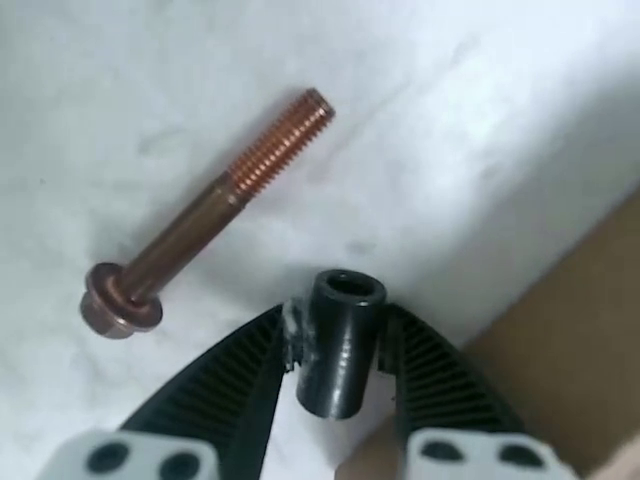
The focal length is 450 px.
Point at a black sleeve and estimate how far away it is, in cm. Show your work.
Location: (340, 350)
Edges: (328, 418), (348, 271)
Size in pixels = √((348 − 328)² + (418 − 271)²) = 148 px
Actual size ≈ 3.6 cm
Depth = focal length × actual size / size in pixels = 450 × 3.6 / 148 = 10.9 cm
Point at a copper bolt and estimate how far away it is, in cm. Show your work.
Location: (201, 227)
Edges: (90, 325), (319, 133)
Size in pixels = √((319 − 90)² + (325 − 133)²) = 299 px
Actual size ≈ 6.7 cm
Depth = focal length × actual size / size in pixels = 450 × 6.7 / 299 = 10.1 cm
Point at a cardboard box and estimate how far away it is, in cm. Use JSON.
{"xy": [571, 340], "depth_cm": 9.4}
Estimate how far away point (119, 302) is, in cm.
10.3
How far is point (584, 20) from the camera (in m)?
0.094
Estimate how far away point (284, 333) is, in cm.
11.1
